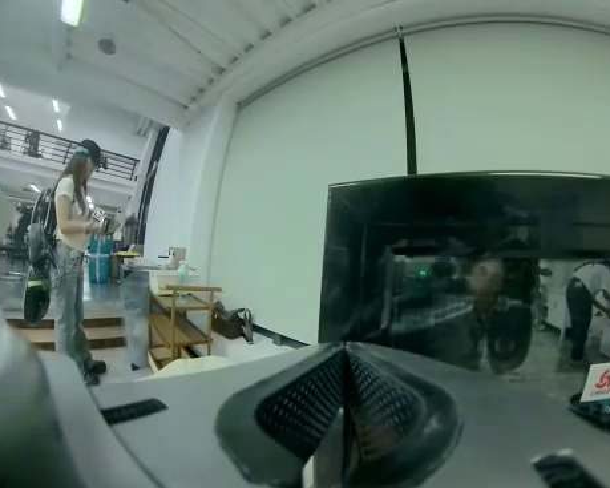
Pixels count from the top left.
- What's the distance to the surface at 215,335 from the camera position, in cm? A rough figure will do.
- 146 cm
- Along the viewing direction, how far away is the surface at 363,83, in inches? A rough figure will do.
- 39 in
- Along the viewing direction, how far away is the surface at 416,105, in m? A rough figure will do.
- 0.81 m
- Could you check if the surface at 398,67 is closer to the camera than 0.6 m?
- nope
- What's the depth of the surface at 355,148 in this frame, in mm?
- 994 mm
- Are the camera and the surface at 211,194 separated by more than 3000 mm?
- nope
